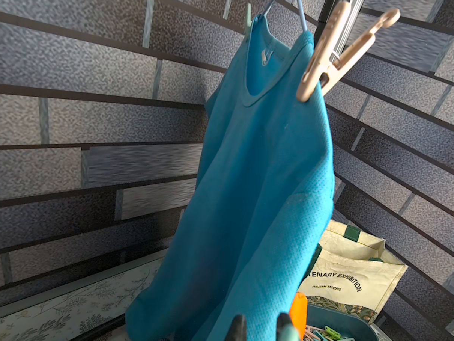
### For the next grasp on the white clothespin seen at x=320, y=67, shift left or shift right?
The answer is right.

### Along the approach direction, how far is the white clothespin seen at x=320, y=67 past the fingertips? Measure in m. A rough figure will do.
Roughly 0.12 m.

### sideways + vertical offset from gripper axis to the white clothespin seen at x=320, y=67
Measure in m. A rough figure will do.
The gripper should go 0.04 m to the right and 0.07 m up.

